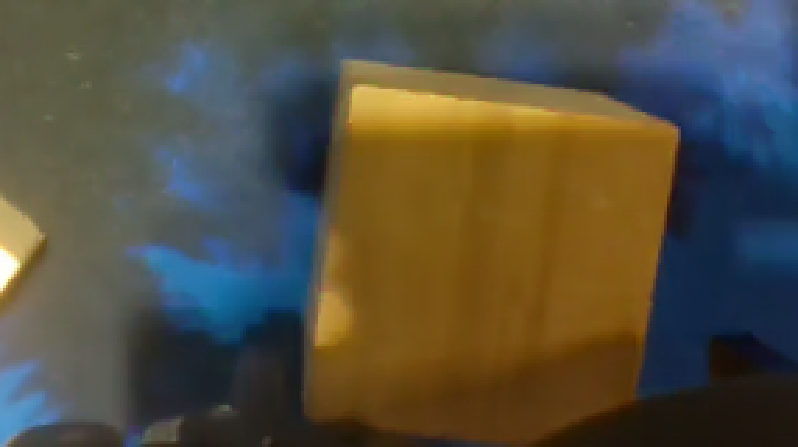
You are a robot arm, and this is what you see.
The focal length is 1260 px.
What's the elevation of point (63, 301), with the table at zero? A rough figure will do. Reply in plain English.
It's 0 centimeters up.
